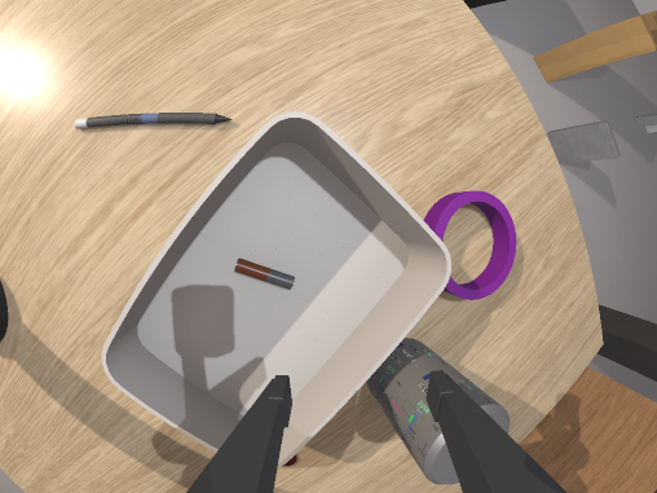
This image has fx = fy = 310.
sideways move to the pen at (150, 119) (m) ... 0.15 left
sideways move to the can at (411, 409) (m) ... 0.04 right
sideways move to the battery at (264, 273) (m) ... 0.06 left
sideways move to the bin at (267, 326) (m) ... 0.07 left
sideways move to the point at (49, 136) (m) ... 0.26 left
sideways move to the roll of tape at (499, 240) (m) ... 0.14 right
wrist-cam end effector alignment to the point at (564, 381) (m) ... 0.33 right and 0.15 down
